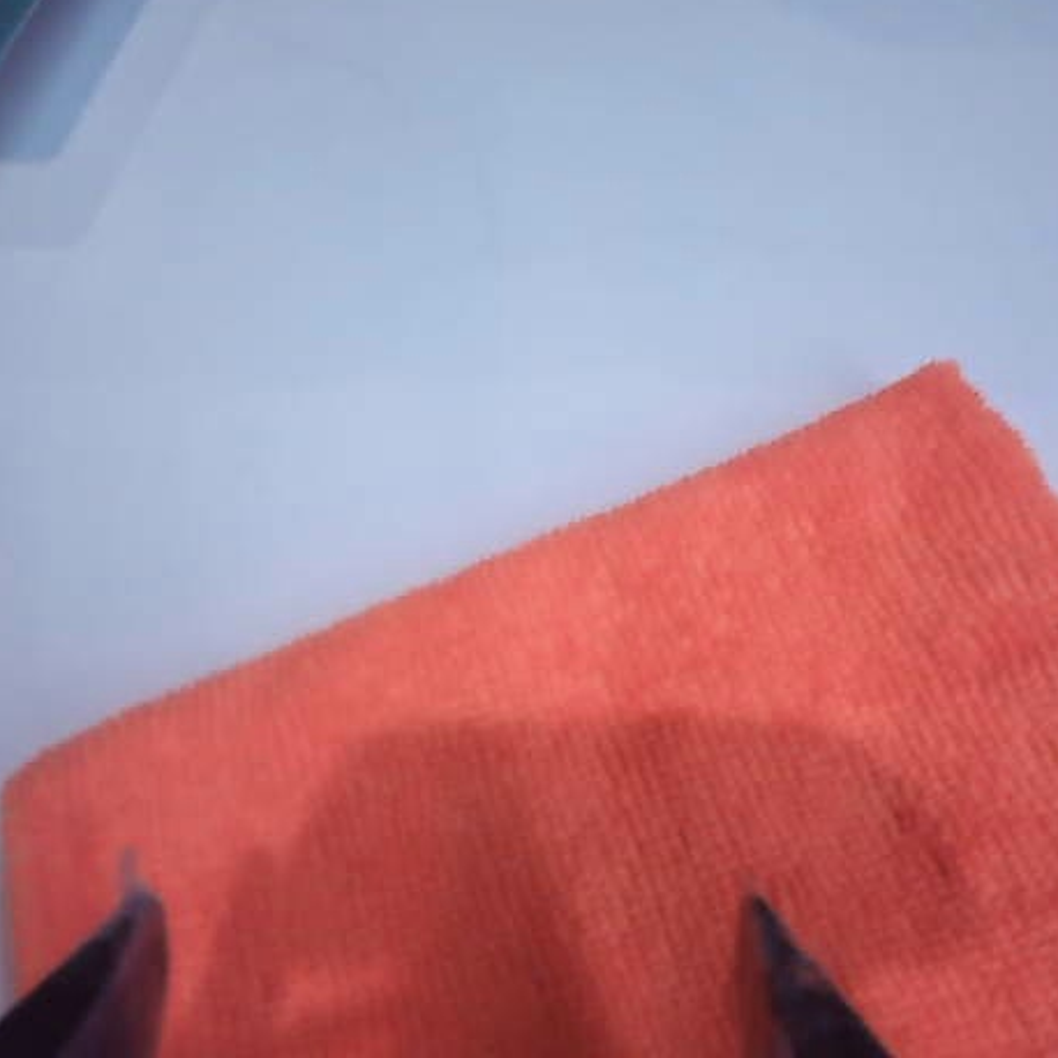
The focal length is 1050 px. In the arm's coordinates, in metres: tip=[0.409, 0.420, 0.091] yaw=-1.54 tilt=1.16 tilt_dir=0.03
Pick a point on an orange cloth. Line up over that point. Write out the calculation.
Orange cloth: at (846, 677)
Going straight down, the gripper lands at: (475, 992)
Error right in the image: about 0.050 m
Error up in the image: about 0.040 m
Image right, in the arm's axes = (cos(yaw), sin(yaw)) = (cos(-1.54), sin(-1.54)) = (0.031, -1.000)
Image up, in the arm's axes = (-sin(yaw), cos(yaw)) = (1.000, 0.031)
Move = error right * image right + error up * image up = 0.050 * (0.031, -1.000) + 0.040 * (1.000, 0.031) = (0.042, -0.049) m
Target = tip + move = (0.409, 0.420) + (0.042, -0.049) = (0.451, 0.371) m
Distance to move = sqrt(0.042^2 + (-0.049)^2) = 0.065 m
Already lined up (within 0.02 m)? 0.065 >= 0.02, so no
